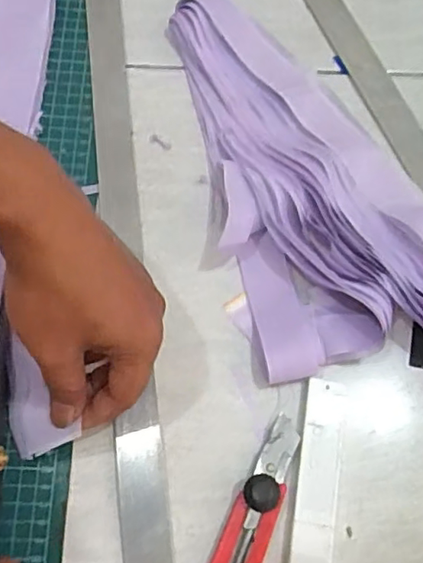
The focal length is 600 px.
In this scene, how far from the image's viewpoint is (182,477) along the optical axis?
36.9 cm

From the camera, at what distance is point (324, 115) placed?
1.498 feet

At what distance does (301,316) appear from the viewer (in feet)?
1.32

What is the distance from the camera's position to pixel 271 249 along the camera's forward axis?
41.7 cm

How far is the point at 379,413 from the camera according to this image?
1.249 ft

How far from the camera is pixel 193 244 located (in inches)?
16.45

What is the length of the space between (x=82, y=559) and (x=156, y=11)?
1.342ft

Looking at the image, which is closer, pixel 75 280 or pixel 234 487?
pixel 75 280

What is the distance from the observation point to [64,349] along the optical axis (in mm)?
298

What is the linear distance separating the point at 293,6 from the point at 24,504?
42.4 centimetres

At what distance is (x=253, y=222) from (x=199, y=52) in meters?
0.15

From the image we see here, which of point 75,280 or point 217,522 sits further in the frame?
point 217,522

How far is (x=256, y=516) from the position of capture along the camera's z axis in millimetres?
351

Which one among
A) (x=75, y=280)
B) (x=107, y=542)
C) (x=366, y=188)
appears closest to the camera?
(x=75, y=280)

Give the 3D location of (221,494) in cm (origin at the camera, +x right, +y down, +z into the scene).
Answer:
(0.6, 13.2, 36.4)

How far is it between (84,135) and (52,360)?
20.8 centimetres

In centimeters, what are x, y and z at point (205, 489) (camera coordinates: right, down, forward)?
(-0.4, 12.9, 36.6)

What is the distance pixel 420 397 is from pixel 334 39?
290 mm

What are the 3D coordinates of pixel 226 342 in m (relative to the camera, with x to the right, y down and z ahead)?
(0.010, 0.041, 0.397)

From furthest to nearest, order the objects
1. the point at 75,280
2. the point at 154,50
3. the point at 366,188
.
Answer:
the point at 154,50
the point at 366,188
the point at 75,280

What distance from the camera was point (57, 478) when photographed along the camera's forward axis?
0.36m

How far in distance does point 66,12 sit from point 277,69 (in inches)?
7.19

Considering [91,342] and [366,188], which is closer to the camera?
[91,342]
